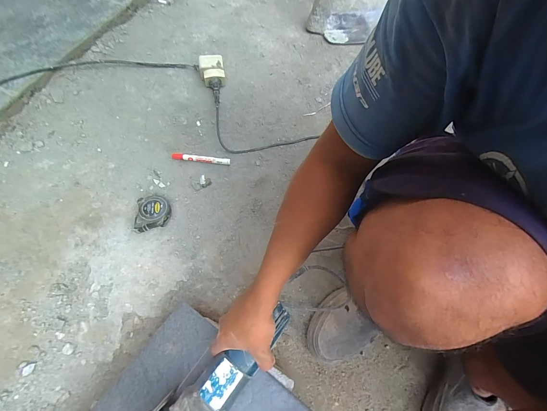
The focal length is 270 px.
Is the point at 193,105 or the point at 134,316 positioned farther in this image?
the point at 193,105

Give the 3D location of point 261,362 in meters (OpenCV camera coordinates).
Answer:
(-0.018, 0.227, 0.388)

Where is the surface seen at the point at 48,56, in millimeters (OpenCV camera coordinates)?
(-644, -427, 768)

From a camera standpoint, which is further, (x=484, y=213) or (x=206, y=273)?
(x=206, y=273)

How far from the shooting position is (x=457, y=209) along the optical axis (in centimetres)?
17.6

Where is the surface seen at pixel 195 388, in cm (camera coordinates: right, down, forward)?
(-11.3, 26.5, 39.1)

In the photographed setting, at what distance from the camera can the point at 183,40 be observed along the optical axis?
0.851m

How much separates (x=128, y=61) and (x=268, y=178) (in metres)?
0.562

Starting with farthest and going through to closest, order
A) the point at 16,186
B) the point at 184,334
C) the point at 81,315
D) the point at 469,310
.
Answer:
the point at 16,186 > the point at 81,315 > the point at 184,334 > the point at 469,310

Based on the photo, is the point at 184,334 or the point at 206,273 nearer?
the point at 184,334

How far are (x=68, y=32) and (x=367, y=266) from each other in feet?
3.565

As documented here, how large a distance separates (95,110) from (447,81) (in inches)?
33.25

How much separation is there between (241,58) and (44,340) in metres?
0.874

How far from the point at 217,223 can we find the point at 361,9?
91.7 cm

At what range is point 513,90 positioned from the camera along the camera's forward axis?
179 millimetres

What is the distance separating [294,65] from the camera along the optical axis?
858 millimetres

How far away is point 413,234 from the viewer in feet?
0.589

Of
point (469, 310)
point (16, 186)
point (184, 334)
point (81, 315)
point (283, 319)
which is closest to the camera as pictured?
point (469, 310)

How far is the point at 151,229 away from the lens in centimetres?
61.3

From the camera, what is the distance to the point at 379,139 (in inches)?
10.62

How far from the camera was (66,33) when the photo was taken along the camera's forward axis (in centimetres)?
81.6

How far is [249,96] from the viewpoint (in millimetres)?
795

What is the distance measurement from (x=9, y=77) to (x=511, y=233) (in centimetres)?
109.5
